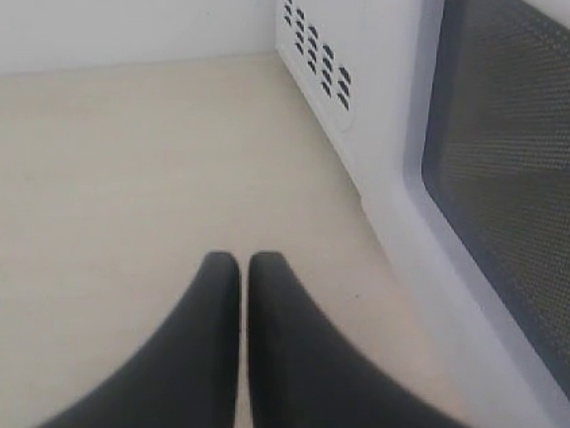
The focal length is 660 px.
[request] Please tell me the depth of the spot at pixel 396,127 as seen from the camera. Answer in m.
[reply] 0.361
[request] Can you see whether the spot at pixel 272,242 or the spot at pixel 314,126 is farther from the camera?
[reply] spot at pixel 314,126
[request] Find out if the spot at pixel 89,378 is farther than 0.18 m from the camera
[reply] yep
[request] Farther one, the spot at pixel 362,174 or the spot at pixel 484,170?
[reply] spot at pixel 362,174
